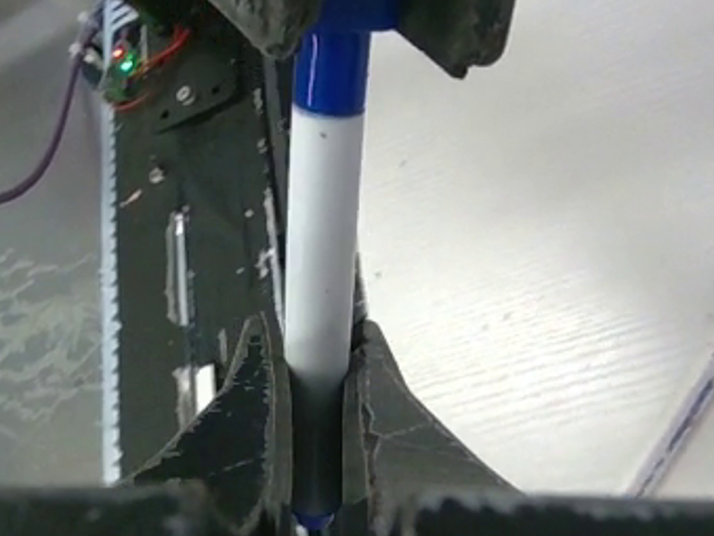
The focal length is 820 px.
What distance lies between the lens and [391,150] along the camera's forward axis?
1.414 ft

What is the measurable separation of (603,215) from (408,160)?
106 millimetres

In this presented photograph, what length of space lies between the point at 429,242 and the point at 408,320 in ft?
0.130

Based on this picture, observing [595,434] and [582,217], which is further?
[582,217]

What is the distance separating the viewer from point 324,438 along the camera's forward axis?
92 millimetres

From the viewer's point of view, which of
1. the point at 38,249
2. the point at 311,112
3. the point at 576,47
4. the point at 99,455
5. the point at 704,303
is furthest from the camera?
the point at 38,249

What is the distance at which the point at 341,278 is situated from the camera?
10.8 centimetres

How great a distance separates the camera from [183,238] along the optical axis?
1.567 ft

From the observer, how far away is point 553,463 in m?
0.345

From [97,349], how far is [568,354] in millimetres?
279

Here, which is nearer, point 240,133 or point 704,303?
point 704,303

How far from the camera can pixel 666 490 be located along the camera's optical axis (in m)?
0.320

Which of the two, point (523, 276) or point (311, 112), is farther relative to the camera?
point (523, 276)

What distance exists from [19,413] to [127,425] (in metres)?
0.092

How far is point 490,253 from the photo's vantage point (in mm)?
386

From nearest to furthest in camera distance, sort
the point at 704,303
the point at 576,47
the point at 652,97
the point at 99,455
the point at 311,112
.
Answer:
the point at 311,112
the point at 704,303
the point at 652,97
the point at 576,47
the point at 99,455

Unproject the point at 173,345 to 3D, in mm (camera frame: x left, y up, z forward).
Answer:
(103, -43, 459)

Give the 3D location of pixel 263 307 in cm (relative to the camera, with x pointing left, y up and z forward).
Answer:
(5.0, -2.1, 43.8)

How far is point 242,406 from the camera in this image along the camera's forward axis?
0.329 feet

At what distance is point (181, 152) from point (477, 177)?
0.196 metres

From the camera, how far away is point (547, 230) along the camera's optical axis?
37.5 centimetres

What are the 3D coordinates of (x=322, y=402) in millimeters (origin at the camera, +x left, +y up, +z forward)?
(4, -17, 103)
